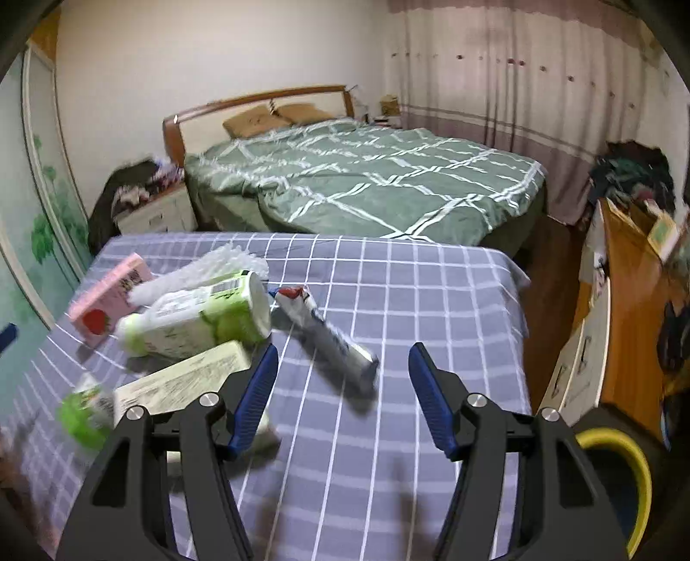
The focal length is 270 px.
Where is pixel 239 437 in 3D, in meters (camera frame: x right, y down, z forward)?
(-0.031, 0.047, 0.065)

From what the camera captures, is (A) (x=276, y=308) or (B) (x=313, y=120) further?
(B) (x=313, y=120)

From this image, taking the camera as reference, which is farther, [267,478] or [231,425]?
[267,478]

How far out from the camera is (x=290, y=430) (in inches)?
6.11

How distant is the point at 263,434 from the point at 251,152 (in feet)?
6.01

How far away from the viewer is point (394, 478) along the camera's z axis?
0.13m

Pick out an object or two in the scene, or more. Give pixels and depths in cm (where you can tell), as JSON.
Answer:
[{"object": "yellow-rimmed bin", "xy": [626, 475]}, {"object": "toothpaste tube", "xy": [328, 337], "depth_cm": 17.8}]

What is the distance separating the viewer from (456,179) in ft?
3.15

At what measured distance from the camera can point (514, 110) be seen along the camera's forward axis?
175.9 cm

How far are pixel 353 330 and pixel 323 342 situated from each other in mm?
39

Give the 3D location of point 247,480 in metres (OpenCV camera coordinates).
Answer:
(-0.062, 0.128, 0.126)

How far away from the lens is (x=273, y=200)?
3.002 ft

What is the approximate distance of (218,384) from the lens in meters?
0.15

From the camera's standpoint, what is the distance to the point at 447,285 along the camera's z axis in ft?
0.77

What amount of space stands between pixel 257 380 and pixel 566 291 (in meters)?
1.91

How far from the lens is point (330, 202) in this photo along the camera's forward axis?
0.83m

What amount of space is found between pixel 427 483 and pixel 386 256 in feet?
0.67

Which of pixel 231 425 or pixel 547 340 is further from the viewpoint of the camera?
pixel 547 340
